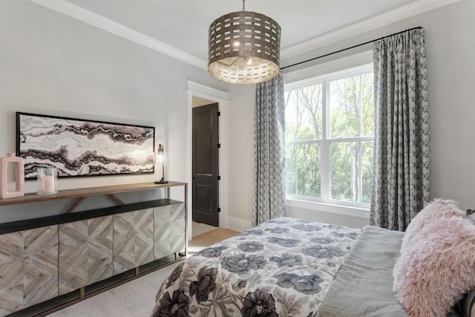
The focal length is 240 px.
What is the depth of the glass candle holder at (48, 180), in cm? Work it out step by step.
Edges: (47, 167), (47, 194)
Real size ≈ 24.5 cm
Size in the image = 194 − 167 = 27 px
Distance from the camera = focal length × real size / size in the image = 240 × 24.5 / 27 = 217.8 cm
